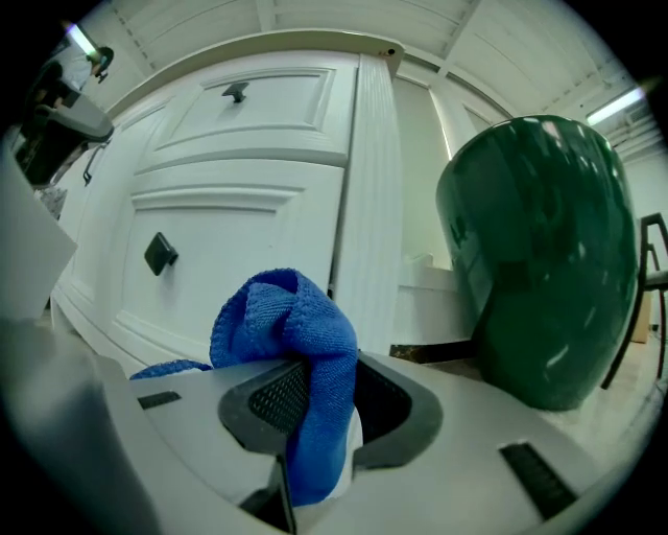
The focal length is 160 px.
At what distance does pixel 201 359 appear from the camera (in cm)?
10.6

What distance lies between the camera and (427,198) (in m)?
0.885

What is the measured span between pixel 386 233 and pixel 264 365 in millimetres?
125

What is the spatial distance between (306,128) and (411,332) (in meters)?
0.729

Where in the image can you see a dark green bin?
(543, 250)

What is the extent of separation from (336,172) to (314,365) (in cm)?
14.7

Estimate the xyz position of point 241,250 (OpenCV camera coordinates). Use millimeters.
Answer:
(-76, -19, 119)

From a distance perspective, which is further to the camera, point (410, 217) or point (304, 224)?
point (410, 217)

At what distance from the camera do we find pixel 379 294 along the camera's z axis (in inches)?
4.75

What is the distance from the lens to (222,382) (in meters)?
0.049

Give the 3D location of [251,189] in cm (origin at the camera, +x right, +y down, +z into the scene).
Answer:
(-7.1, -7.2, 11.7)

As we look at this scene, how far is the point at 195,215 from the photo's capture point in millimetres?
117

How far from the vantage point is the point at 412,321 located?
616 mm

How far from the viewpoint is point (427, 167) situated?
0.899 metres

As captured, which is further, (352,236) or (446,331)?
(446,331)

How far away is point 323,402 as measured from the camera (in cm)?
8.1

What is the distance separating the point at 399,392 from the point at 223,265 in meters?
0.147

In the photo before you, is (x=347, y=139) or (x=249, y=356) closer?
(x=249, y=356)
